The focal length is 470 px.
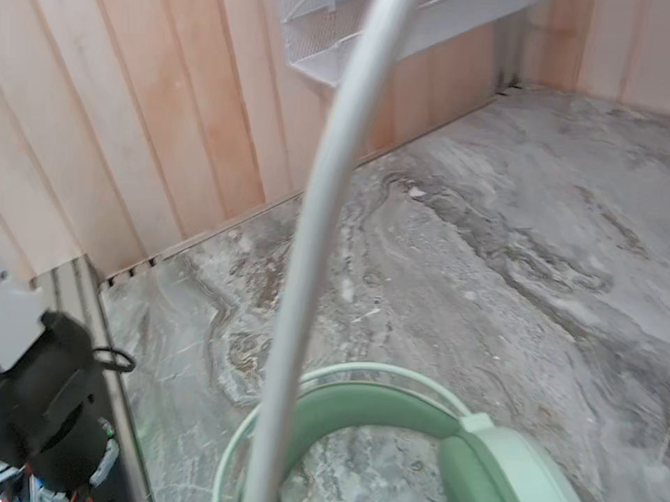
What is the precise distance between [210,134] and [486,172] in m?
0.358

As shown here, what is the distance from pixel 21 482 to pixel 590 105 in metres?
0.790

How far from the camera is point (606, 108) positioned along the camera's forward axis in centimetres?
70.4

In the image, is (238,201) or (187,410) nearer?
(187,410)

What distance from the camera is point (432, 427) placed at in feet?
1.075

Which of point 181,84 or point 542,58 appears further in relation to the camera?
point 542,58

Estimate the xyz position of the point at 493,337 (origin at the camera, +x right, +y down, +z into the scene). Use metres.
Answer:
(0.127, 0.069, 0.429)

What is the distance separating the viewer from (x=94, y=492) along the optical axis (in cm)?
33.3

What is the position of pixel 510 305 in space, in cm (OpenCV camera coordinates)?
(14.9, 4.6, 45.7)

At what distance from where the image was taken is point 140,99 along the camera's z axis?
56.1 cm

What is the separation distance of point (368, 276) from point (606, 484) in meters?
0.246

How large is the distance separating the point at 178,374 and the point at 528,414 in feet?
0.958

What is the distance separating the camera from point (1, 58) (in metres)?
0.459

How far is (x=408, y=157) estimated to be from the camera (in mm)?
680

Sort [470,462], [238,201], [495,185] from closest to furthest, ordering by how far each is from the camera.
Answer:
[470,462] → [495,185] → [238,201]

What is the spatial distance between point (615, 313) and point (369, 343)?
19.8cm

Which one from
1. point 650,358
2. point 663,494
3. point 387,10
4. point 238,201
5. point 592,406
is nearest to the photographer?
point 387,10

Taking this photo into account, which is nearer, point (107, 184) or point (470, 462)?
point (470, 462)

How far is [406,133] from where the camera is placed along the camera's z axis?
0.822 m

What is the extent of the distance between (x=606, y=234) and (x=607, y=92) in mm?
333

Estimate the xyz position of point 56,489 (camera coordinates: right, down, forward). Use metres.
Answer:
(-0.209, 0.169, 0.314)

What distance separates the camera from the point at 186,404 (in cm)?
40.1

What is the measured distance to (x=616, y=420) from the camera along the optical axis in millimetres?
366
